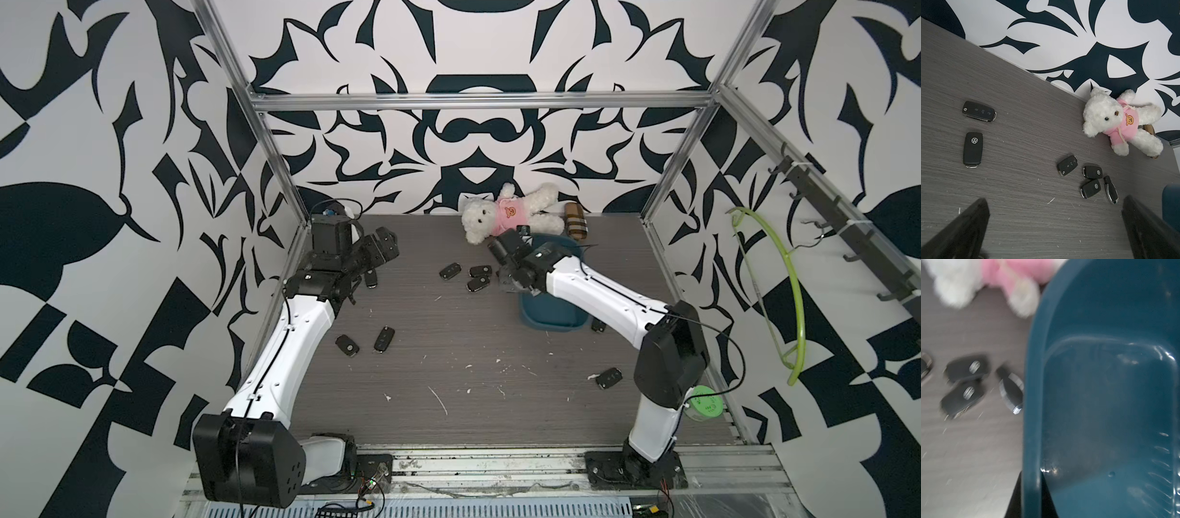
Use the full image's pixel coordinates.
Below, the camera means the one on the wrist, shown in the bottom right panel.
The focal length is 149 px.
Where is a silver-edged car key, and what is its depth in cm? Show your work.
Position in the image: (1011, 390)
Endpoints: (1006, 364), (1017, 413)
Span in pixels = √((1017 - 1006)² + (413 - 364)²) = 50 px
True span ≈ 8.1 cm
Depth = focal length × true span / span in pixels = 149 × 8.1 / 50 = 24.1 cm
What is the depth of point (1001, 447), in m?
0.235
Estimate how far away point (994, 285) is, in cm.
27.2
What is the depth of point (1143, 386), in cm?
12.0
